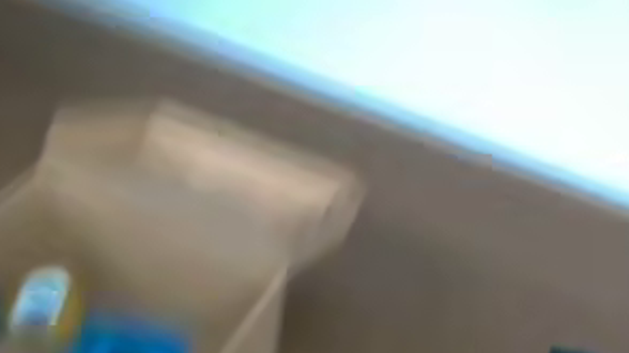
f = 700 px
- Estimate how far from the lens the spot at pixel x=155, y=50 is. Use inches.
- 29.7 in
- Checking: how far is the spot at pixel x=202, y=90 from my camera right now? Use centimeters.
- 70.3 cm
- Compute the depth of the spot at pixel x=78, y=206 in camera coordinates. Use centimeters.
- 48.4 cm
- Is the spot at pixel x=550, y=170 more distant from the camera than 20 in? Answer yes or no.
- Yes
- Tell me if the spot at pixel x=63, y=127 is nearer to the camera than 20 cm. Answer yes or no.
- No
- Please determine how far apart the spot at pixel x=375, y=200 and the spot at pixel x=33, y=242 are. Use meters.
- 0.286 m
